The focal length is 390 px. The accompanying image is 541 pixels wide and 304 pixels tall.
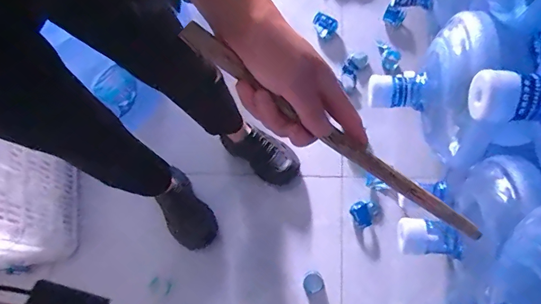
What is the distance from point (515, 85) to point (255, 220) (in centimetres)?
82.4

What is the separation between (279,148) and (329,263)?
0.345 m

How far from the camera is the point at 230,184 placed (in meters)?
1.153

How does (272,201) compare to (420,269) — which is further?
(272,201)

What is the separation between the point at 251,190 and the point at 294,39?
0.865m

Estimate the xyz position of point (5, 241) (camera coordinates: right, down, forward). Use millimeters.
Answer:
(-557, 194, 895)

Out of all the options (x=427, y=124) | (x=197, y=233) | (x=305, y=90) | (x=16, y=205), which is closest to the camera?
(x=305, y=90)

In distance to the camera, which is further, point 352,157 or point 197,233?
point 197,233

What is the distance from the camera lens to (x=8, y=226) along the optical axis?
2.961ft

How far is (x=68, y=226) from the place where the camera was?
1110mm

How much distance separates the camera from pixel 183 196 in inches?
44.86

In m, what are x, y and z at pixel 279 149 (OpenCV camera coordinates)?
(0.031, -0.005, 1.099)

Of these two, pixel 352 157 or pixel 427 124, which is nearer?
pixel 352 157

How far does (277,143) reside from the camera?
1.124 metres

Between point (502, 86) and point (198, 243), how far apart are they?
882 mm

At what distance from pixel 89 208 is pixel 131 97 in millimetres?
338

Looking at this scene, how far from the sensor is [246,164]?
116.4 centimetres

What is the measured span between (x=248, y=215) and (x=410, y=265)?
0.468 m

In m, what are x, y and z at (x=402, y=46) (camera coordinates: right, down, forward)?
(0.434, -0.340, 1.267)

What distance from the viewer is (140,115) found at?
1160 millimetres

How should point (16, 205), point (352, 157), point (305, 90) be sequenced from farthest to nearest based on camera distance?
point (16, 205) > point (352, 157) > point (305, 90)

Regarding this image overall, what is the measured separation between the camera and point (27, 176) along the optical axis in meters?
1.003

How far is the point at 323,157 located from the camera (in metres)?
1.122
